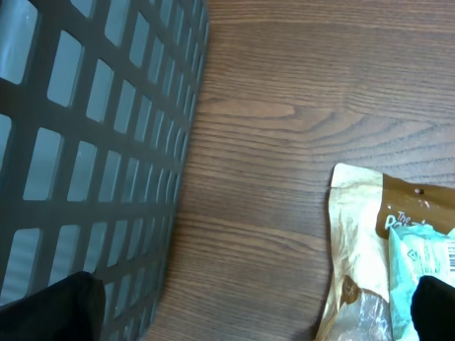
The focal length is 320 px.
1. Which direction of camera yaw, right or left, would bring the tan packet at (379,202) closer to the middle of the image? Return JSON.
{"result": "right"}
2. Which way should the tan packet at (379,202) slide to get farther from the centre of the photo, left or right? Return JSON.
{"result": "right"}
